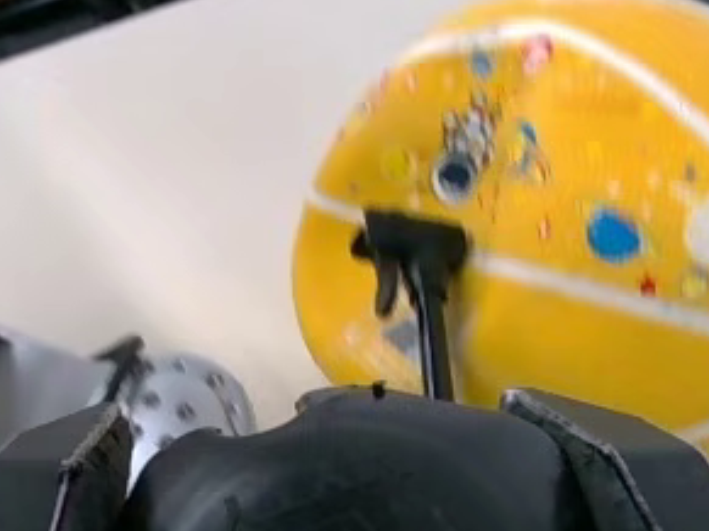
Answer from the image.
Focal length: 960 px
Q: Tell me: the point at (x=663, y=110) or the point at (x=191, y=437), which is nearer the camera?
A: It's the point at (x=191, y=437).
Q: Where along the depth axis is the ball at pixel (x=590, y=218), counting from the camera in mm? A rough figure will do.
A: I'd say 262 mm.
Q: Which of the fitting at pixel (x=412, y=244) and the point at (x=583, y=454) is at the greater distance from the camera?
A: That's the fitting at pixel (x=412, y=244).
Q: Less than 500 mm between the lens and the point at (x=493, y=342)?
A: Yes
Q: Let me know whether the point at (x=79, y=437) is farther from the camera than 40 mm.
A: Yes
Q: Depth to the point at (x=71, y=54), please. In mm, please. A rough figure will do.
A: Around 759 mm.
Q: What's the distance from my viewpoint to the point at (x=693, y=283) in mm? A rough figure will do.
A: It's about 264 mm away.
Q: From the fitting at pixel (x=412, y=244), how far is the ball at pixel (x=590, y=218) in mm? A rough figure will do.
A: approx 48 mm
